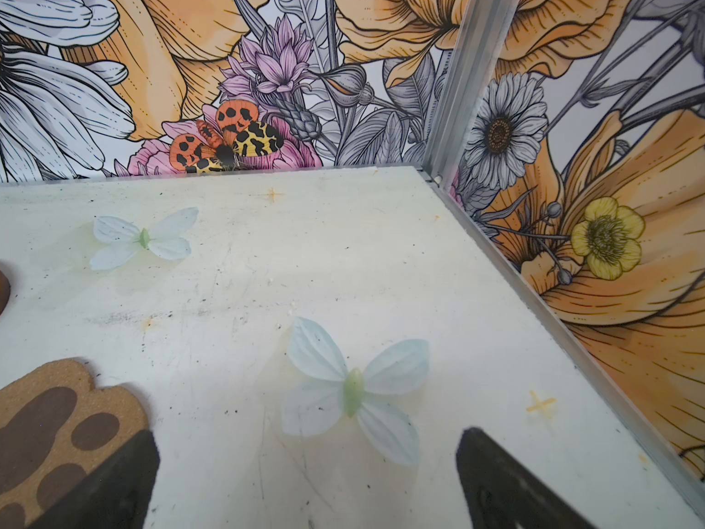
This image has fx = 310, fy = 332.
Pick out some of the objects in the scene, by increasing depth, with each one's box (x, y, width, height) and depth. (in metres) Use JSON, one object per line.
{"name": "white butterfly", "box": [281, 318, 148, 148], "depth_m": 0.198}
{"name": "white butterfly", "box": [90, 207, 108, 63], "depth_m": 0.306}

